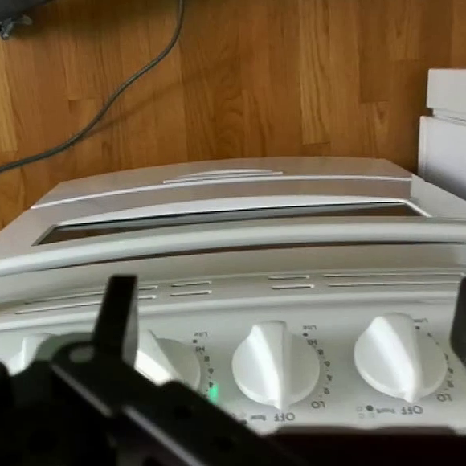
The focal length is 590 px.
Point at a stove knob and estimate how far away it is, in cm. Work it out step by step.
Position in the image: (275, 365)
Opposite edges: (243, 341), (307, 394)
Apparent size = √((307 - 243)² + (394 - 341)²) = 83 px
True size ≈ 4.8 cm
Distance from the camera = focal length · true size / apparent size = 590 · 4.8 / 83 = 34.1 cm
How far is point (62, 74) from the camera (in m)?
1.19
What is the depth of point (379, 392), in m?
0.34
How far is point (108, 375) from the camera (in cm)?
10.8
